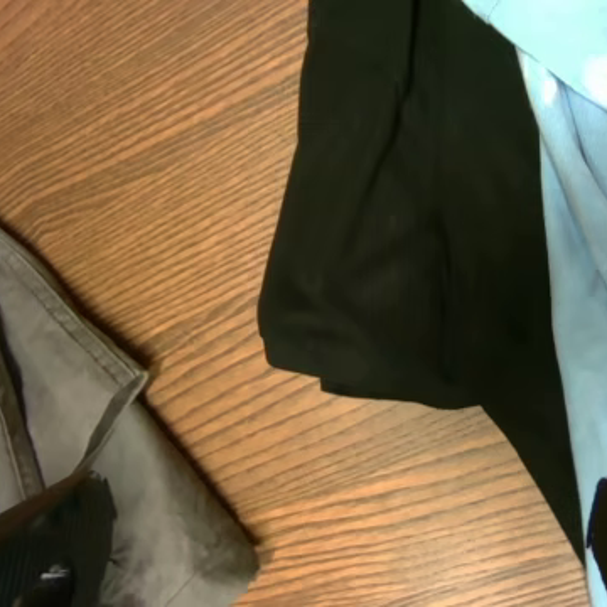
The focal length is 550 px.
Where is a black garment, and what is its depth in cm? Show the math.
Pixel: (407, 300)
Edges: (261, 298), (546, 265)
Size in pixels = sqrt((546 - 261)^2 + (298 - 265)^2) = 287 px
Real size: about 13.9 cm
Depth = focal length * real size / size in pixels = 550 * 13.9 / 287 = 26.6 cm
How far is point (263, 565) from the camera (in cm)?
32.4
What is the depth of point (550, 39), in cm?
21.7
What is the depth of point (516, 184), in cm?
23.6
